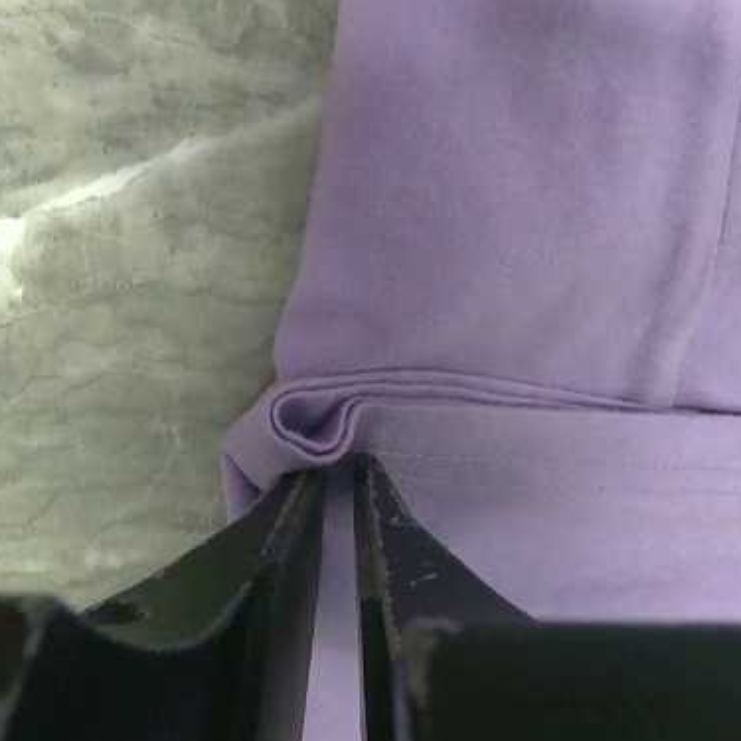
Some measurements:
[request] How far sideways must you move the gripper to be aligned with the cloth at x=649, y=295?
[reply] Probably 0.061 meters to the right.
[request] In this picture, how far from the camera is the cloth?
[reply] I'd estimate 0.152 meters.
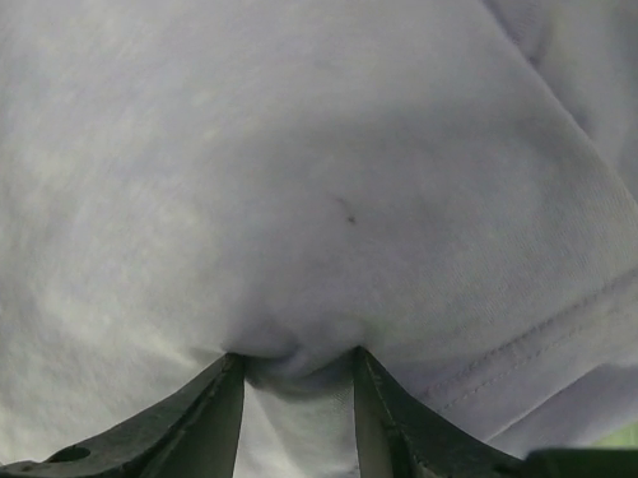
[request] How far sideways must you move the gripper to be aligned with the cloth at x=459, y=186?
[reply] Probably 0.041 meters to the right.
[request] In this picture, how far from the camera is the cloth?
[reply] I'd estimate 0.125 meters.
